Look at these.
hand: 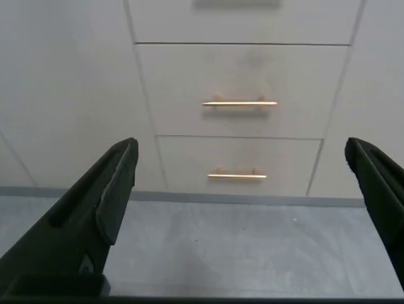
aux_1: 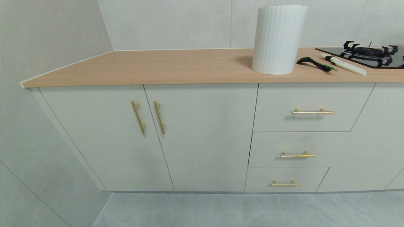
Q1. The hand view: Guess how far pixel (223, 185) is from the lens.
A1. around 84.1 cm

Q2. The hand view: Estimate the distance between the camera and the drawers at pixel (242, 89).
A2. around 58.4 cm

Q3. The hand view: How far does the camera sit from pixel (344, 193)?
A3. around 80.2 cm

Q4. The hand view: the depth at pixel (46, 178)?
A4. around 91.1 cm

